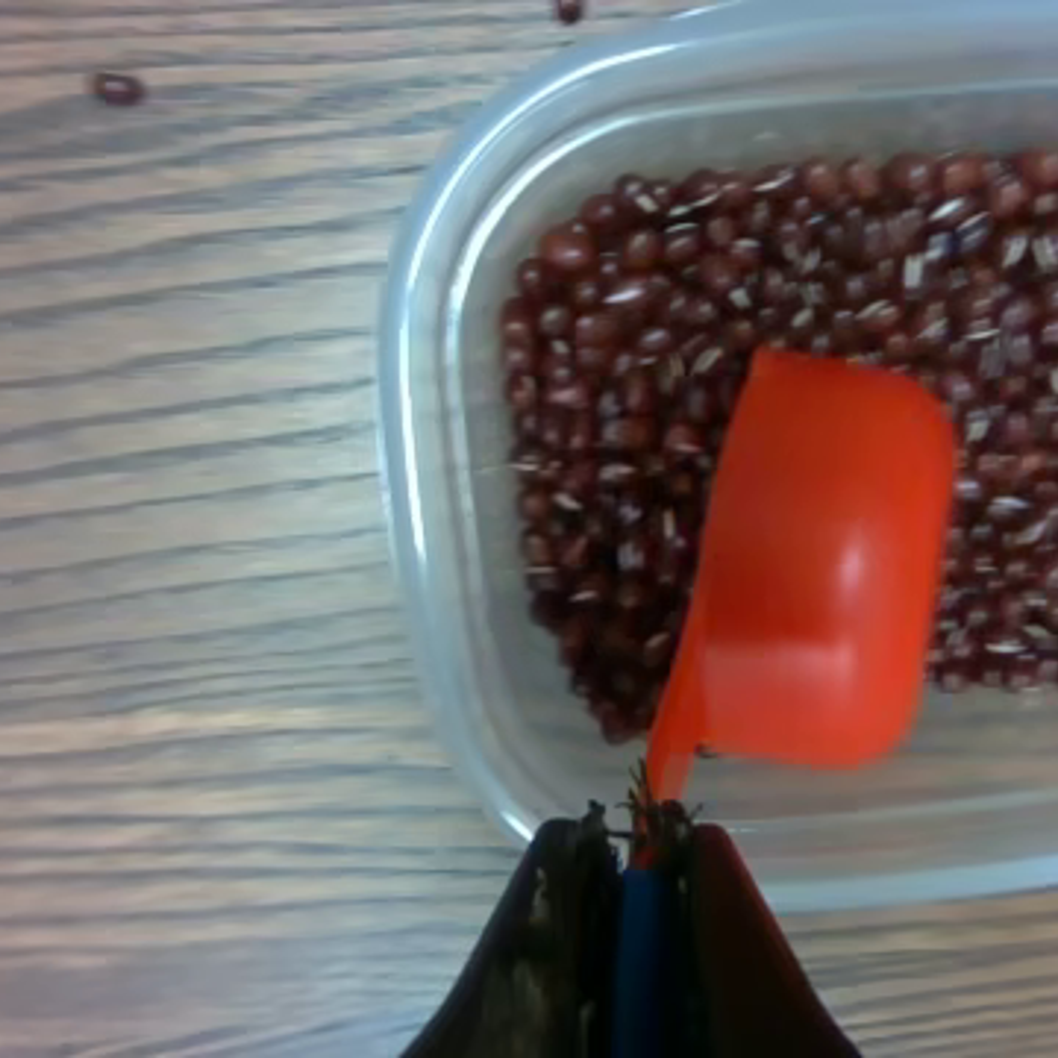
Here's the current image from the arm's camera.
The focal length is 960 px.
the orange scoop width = 1.4 in.
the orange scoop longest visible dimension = 2.3 in.
